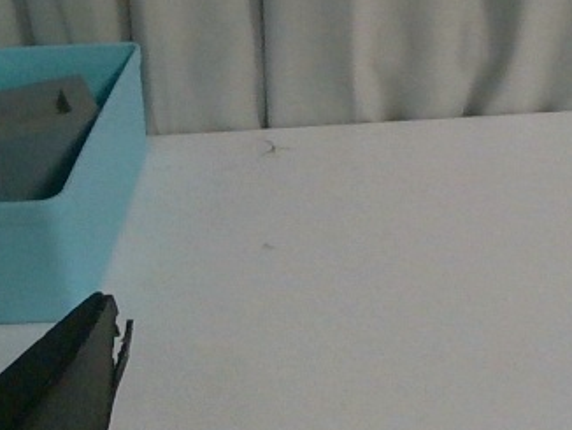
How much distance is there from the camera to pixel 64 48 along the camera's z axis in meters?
0.589

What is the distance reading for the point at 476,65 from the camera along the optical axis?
0.646 metres

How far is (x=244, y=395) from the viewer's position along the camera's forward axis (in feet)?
1.399

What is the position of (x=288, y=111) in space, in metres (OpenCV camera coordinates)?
(0.003, -0.100, 0.663)

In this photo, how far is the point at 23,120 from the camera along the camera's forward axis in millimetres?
530

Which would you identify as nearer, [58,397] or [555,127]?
[58,397]

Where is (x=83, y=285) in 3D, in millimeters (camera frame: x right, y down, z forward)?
(-133, 45, 472)

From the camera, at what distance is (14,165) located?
520 millimetres

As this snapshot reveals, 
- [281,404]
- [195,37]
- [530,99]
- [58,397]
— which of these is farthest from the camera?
[530,99]

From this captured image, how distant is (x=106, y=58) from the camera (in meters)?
0.596

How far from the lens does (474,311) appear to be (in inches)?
18.52

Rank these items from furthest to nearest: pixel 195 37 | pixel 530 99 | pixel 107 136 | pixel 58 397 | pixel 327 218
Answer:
pixel 530 99 → pixel 195 37 → pixel 327 218 → pixel 107 136 → pixel 58 397

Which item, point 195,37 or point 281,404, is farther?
point 195,37

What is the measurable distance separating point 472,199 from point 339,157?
0.126 metres

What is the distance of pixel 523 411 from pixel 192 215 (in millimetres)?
288

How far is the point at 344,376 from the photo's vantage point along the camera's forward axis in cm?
43.3

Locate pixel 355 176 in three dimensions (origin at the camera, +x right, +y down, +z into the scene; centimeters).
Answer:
(6.0, -3.4, 59.9)

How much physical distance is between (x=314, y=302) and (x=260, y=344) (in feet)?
0.166

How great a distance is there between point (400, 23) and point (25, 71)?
1.088ft

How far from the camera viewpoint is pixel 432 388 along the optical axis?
422mm

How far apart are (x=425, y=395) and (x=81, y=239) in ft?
0.765

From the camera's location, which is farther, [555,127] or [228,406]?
[555,127]

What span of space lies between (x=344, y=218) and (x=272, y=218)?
2.25 inches
